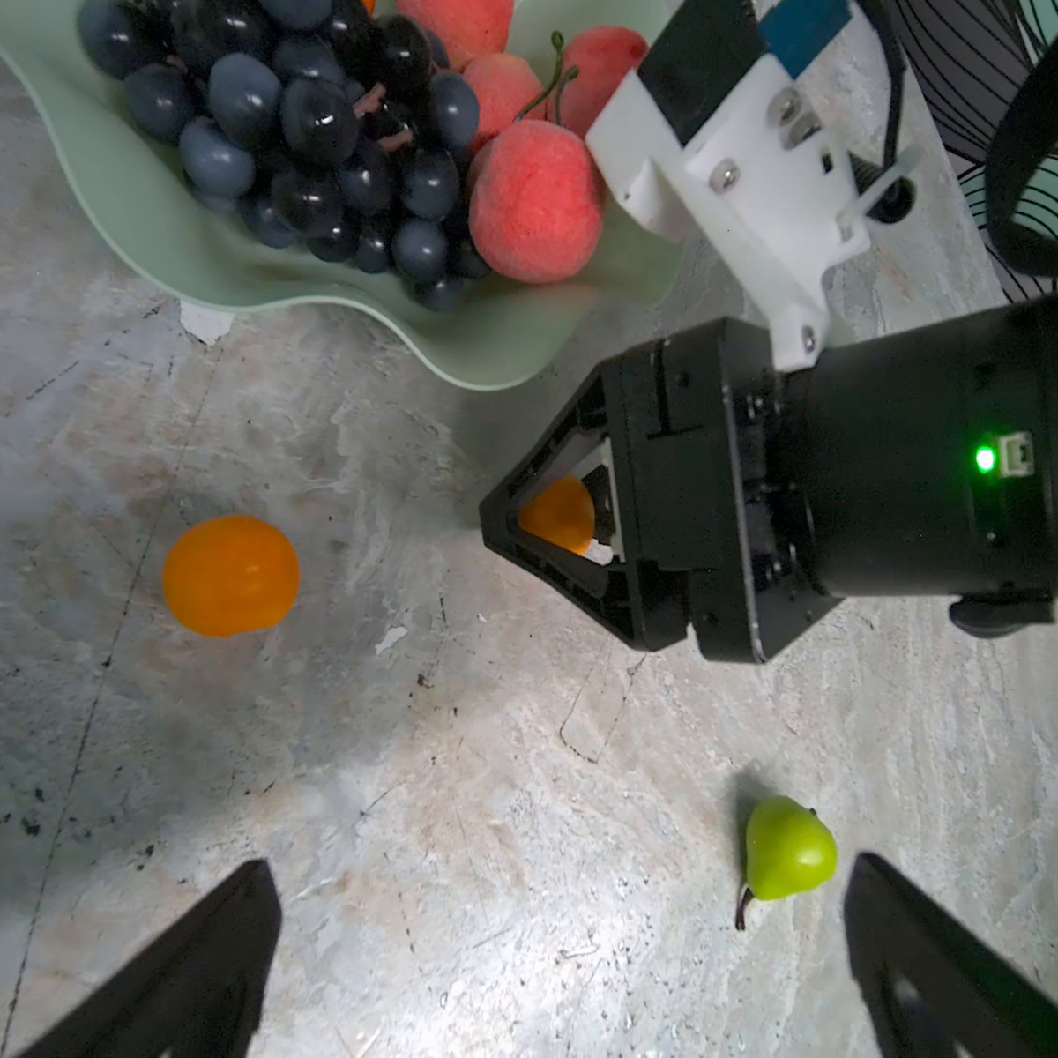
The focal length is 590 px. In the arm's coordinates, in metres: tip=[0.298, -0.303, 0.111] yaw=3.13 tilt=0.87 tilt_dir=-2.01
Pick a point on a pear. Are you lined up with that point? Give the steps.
Pear: at (789, 847)
Spot straight below the gripper: (408, 819)
Gap right in the image ~ 0.134 m
Gap up in the image ~ -0.014 m
Image right, in the arm's axes = (cos(yaw), sin(yaw)) = (cos(3.13), sin(3.13)) = (-1.000, 0.012)
Image up, in the arm's axes = (-sin(yaw), cos(yaw)) = (-0.012, -1.000)
Move = gap right * image right + gap up * image up = 0.134 * (-1.000, 0.012) + (-0.014) * (-0.012, -1.000) = (-0.134, 0.016) m
Goal = tip + move = (0.298, -0.303) + (-0.134, 0.016) = (0.164, -0.287) m
Distance to move = sqrt((-0.134)**2 + 0.016**2) = 0.135 m
Lined up (within 0.02 m)? 0.135 >= 0.02, so no
